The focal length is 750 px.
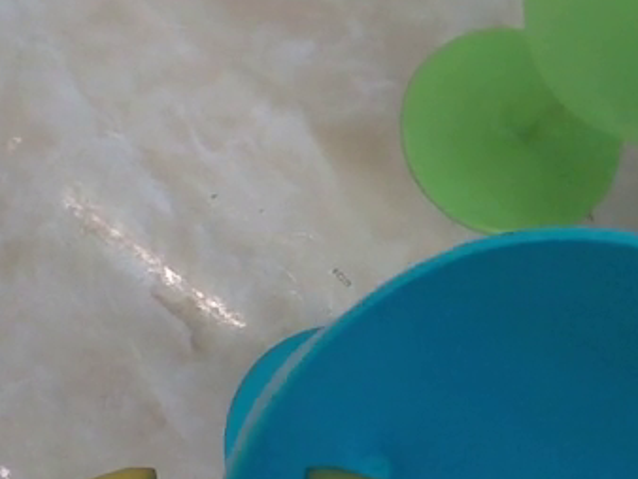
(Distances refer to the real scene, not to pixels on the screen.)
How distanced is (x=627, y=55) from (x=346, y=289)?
0.435 feet

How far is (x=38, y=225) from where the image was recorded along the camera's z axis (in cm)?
23.9

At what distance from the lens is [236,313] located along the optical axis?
0.796ft

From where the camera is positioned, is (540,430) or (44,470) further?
(44,470)

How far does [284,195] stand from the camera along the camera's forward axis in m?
0.25

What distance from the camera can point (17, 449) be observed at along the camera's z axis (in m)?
0.23

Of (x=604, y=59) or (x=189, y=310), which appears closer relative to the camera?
(x=604, y=59)

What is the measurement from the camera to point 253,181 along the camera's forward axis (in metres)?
0.25

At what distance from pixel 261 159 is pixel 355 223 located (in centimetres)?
3.8

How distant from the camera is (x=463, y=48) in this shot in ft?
0.87

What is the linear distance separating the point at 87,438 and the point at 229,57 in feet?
0.45

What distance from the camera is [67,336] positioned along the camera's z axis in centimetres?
23.4

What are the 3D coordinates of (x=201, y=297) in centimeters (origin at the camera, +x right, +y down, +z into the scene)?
(-3.9, 1.9, 24.2)

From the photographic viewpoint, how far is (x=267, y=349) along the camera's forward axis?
0.24 metres

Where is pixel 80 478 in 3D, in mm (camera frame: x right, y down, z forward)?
(-75, 76, 228)

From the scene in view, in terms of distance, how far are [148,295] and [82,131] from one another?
6.1 cm

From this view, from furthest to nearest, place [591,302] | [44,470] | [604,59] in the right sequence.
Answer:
[44,470]
[604,59]
[591,302]
